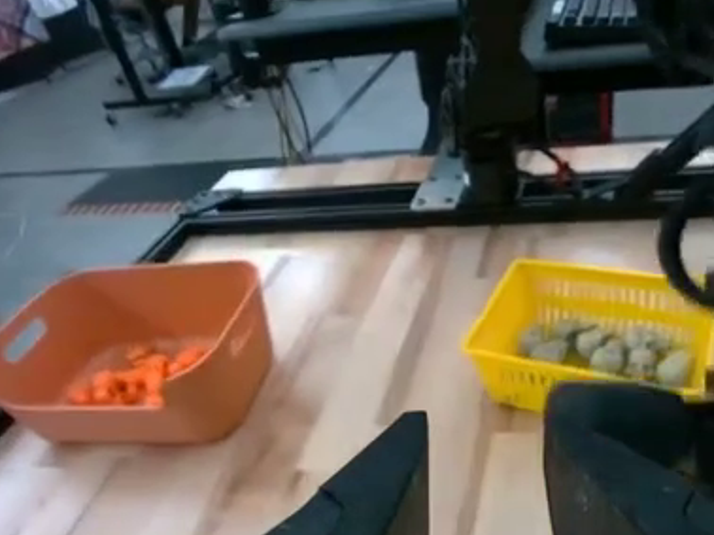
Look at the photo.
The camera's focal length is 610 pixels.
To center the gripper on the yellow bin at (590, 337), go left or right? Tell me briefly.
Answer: Should be right.
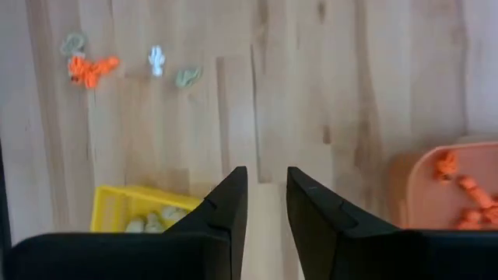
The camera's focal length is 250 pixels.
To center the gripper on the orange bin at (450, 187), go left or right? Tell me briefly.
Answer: Should be right.
